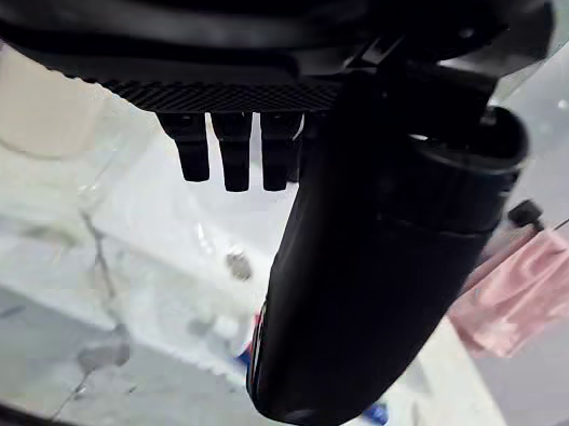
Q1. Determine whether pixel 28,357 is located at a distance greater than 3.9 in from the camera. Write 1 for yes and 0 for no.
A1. 1

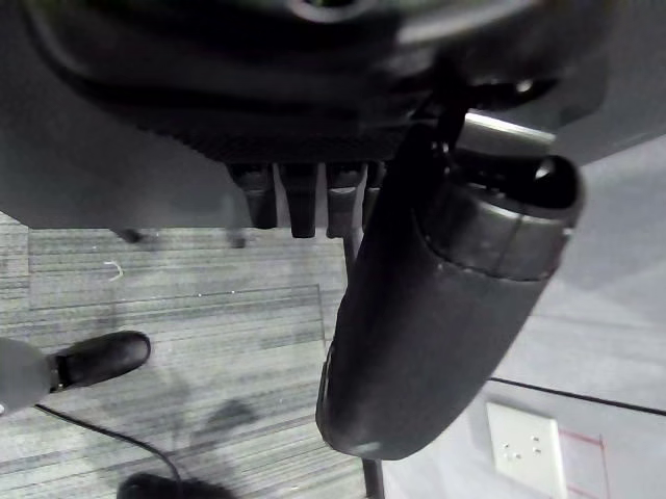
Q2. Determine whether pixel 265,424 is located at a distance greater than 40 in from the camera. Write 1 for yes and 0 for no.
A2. 0

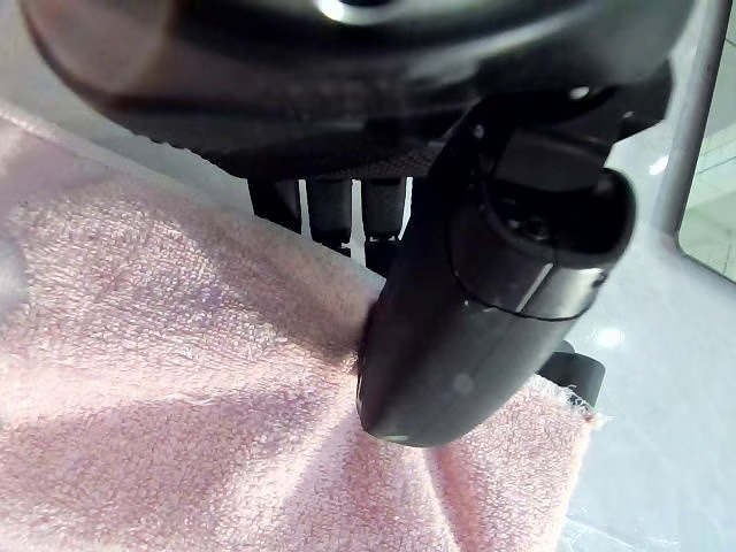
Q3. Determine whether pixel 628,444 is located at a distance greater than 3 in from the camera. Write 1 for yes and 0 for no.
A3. 1

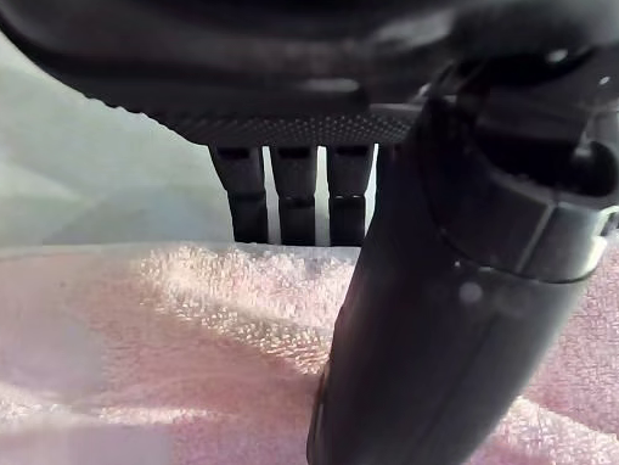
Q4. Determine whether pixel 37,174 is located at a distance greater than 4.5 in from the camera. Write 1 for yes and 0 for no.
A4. 1

